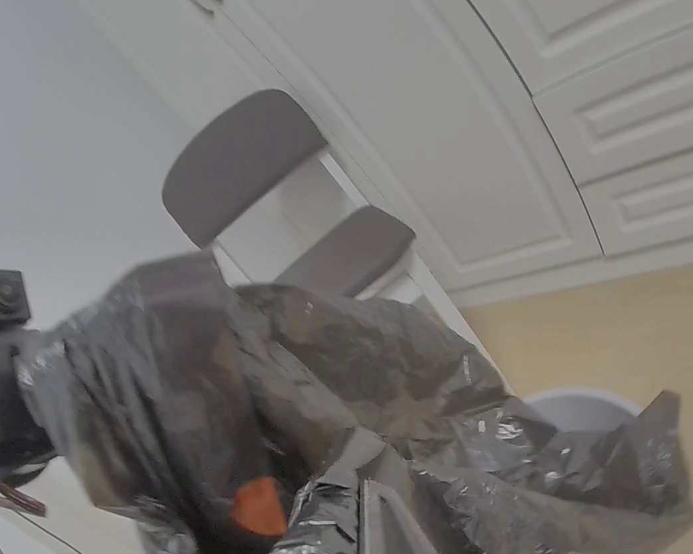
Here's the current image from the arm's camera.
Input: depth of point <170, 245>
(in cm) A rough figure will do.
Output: 105 cm.
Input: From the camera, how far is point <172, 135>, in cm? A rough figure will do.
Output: 100 cm.
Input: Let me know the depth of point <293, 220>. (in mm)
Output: 1046 mm.
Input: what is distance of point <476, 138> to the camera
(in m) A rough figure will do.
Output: 0.62 m.
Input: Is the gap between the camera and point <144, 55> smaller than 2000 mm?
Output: Yes.
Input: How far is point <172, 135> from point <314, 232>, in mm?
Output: 560 mm.
